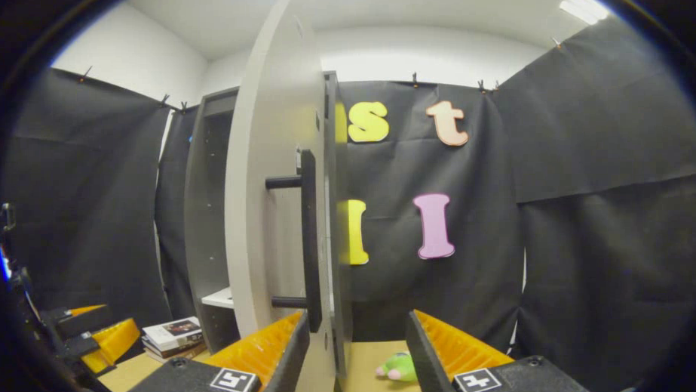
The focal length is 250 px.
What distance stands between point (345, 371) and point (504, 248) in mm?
870

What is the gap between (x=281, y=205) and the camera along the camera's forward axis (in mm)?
196

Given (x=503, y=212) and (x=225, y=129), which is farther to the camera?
(x=503, y=212)

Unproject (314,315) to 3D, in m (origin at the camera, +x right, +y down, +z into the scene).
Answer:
(-0.022, 0.085, 0.135)

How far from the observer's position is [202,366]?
0.058 m

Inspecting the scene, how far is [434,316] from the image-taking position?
90.5 cm

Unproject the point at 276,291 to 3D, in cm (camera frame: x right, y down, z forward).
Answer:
(-5.4, 7.8, 16.1)

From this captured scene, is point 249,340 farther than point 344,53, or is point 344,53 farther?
point 344,53

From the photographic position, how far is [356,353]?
0.698 m

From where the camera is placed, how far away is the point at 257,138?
147 mm

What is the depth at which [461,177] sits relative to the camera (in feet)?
3.162

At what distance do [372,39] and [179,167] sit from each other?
1508 mm

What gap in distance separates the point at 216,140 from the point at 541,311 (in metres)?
1.453

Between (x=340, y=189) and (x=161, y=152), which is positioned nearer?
(x=340, y=189)

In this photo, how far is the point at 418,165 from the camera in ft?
3.372

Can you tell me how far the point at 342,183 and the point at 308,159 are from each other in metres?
0.452

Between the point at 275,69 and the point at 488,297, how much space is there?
117.6cm

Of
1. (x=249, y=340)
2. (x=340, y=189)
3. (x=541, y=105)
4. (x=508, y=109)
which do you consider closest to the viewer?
(x=249, y=340)

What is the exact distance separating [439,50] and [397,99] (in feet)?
2.211

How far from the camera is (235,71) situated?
58.58 inches

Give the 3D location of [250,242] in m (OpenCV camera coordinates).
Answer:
(-0.056, 0.029, 0.129)

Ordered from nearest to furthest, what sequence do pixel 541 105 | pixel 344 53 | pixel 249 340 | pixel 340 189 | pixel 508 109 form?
1. pixel 249 340
2. pixel 340 189
3. pixel 541 105
4. pixel 508 109
5. pixel 344 53

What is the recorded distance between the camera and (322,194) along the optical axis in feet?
1.527
